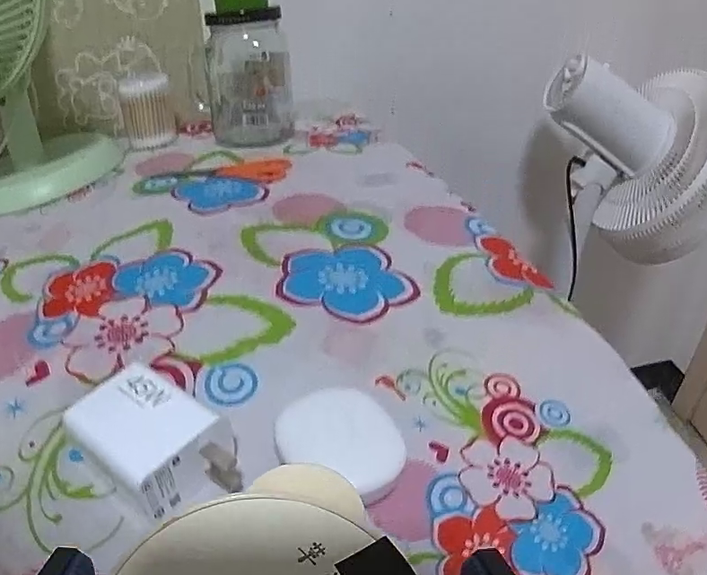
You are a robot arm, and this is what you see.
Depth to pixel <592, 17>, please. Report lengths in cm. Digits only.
69.9
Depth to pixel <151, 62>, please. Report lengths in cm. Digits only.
58.0
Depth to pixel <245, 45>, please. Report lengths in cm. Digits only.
47.8
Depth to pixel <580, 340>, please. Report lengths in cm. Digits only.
28.2
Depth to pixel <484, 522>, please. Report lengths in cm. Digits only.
18.9
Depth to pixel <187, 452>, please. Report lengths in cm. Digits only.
18.7
